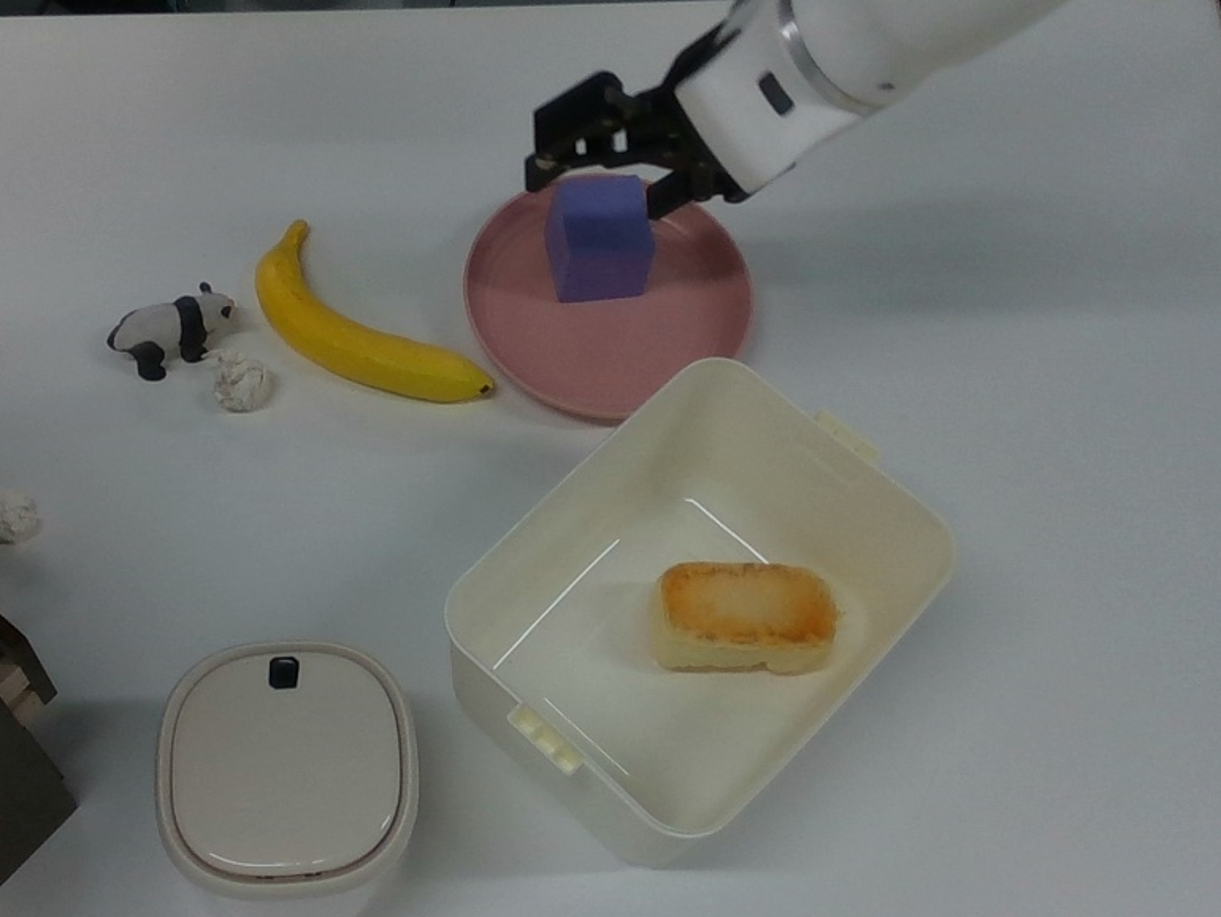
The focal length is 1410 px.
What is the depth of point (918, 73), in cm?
66.1
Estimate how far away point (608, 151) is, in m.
0.79
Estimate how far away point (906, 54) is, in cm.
64.3
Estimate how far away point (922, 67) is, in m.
0.65
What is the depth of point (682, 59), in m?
0.75
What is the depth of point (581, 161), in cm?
80.4
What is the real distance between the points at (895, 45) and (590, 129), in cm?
17.7
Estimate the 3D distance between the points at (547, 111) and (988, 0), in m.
0.25
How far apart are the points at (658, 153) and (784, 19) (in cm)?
12.4
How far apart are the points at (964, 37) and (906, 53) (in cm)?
2.8
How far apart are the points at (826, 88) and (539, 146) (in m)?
0.17
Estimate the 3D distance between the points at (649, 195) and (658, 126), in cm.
12.5
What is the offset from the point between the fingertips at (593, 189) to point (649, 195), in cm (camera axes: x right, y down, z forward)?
3.7, -0.1, 2.0
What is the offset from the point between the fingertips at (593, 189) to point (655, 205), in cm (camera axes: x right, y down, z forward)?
4.1, 0.6, 1.5
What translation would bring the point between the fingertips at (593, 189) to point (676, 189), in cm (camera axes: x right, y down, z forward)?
5.0, 0.0, -0.2
